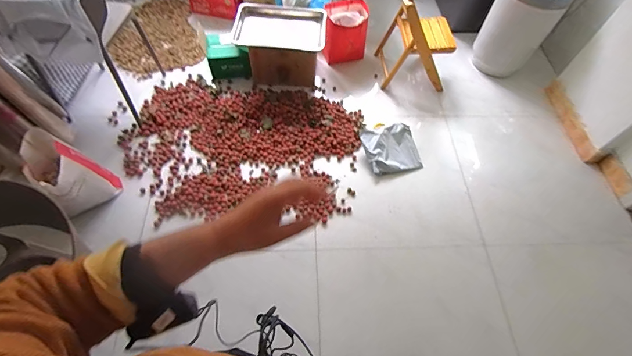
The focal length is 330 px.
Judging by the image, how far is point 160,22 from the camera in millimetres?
2264

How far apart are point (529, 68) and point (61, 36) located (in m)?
2.480

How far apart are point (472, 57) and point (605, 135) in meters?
0.851

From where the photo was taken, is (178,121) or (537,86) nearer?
(178,121)

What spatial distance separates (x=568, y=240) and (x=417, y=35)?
4.036 feet

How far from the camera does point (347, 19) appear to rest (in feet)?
6.220

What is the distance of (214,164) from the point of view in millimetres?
1648

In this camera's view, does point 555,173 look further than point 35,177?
Yes

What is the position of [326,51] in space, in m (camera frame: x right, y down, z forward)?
(0.064, -0.755, 1.980)

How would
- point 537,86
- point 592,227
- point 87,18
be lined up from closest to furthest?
point 87,18 → point 592,227 → point 537,86

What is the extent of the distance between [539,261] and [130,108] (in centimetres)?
221.7

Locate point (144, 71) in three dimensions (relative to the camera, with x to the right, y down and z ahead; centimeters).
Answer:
(-100.4, -62.2, 194.3)

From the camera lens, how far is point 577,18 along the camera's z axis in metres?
2.001

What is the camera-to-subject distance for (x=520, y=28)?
177.8 cm

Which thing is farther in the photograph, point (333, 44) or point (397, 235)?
point (333, 44)

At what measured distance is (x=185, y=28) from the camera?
2.135 meters

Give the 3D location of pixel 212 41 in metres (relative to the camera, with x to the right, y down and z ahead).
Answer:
(-0.584, -0.770, 1.865)

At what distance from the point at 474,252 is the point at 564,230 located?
44.9 cm

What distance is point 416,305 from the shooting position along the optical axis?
1.505m

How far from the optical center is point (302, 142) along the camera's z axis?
67.98 inches

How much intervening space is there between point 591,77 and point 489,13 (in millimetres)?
639

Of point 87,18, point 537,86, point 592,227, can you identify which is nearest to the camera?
point 87,18

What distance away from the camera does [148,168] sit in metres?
1.635
